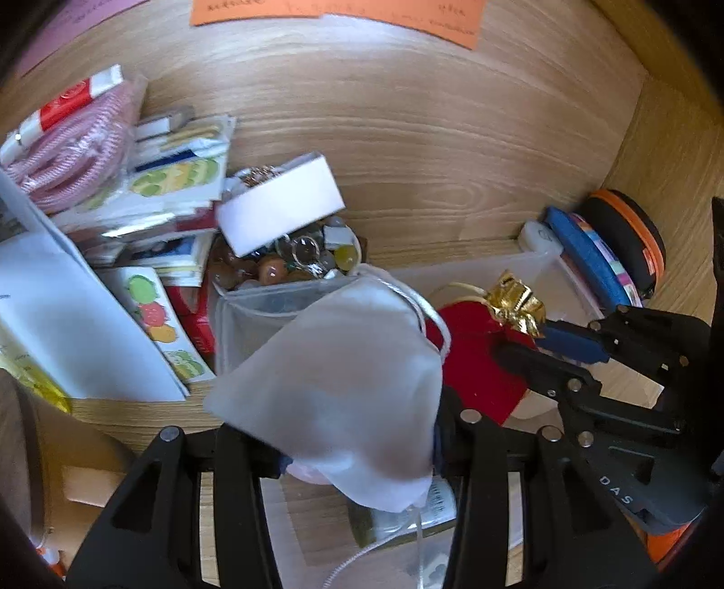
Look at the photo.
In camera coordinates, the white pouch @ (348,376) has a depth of 9.2 centimetres.
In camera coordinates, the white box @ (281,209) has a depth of 14.6 centimetres.
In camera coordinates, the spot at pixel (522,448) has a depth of 6.4 centimetres.
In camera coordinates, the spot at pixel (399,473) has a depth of 7.5 centimetres.
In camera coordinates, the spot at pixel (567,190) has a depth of 29.3 centimetres.
